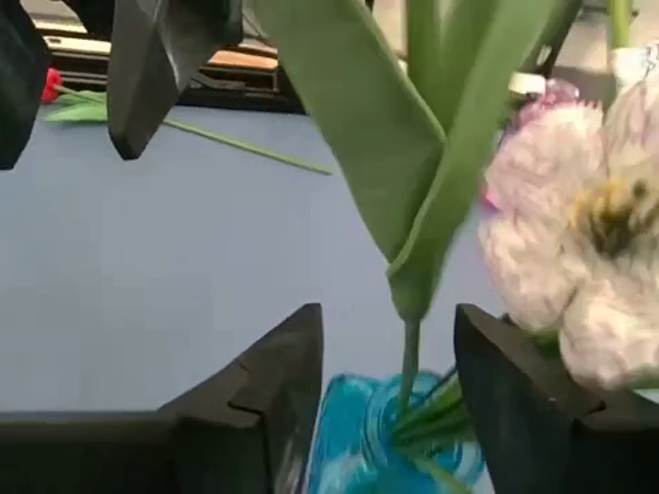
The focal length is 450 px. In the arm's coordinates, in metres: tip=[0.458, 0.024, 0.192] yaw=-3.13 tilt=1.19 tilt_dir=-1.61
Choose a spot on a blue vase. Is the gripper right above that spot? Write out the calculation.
Blue vase: pixel (357, 465)
Where the gripper would land: (345, 465)
Error right in the image ≈ 0.005 m
Error up in the image ≈ -0.001 m
Image right, in the arm's axes = (cos(yaw), sin(yaw)) = (cos(-3.13), sin(-3.13)) = (-1.000, -0.012)
Image up, in the arm's axes = (-sin(yaw), cos(yaw)) = (0.012, -1.000)
Move = error right × image right + error up × image up = 0.005 × (-1.000, -0.012) + (-0.001) × (0.012, -1.000) = (-0.005, 0.001) m
New position = tip + move = (0.458, 0.024) + (-0.005, 0.001) = (0.453, 0.025) m
Length of the move = √((-0.005)² + 0.001²) = 0.005 m
Lined up (within 0.02 m)? 0.005 < 0.02, so yes
